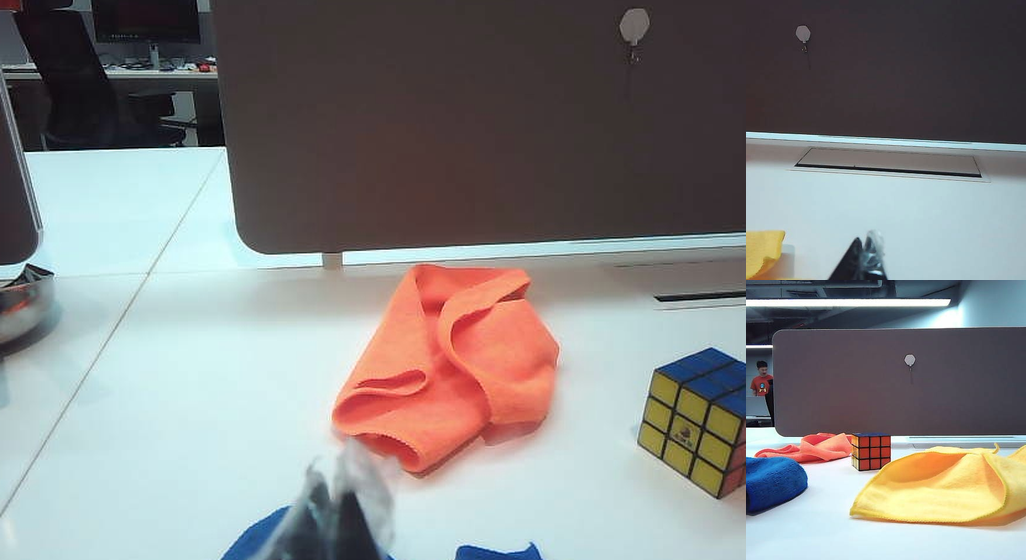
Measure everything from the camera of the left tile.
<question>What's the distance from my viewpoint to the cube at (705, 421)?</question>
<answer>12.6 inches</answer>
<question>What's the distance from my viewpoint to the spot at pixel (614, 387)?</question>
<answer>16.8 inches</answer>
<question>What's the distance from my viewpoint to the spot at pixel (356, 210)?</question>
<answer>24.2 inches</answer>
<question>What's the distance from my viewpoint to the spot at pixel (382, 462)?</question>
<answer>14.0 inches</answer>
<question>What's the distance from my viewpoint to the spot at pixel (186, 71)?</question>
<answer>135.2 inches</answer>
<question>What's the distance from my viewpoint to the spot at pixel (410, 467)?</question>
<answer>13.6 inches</answer>
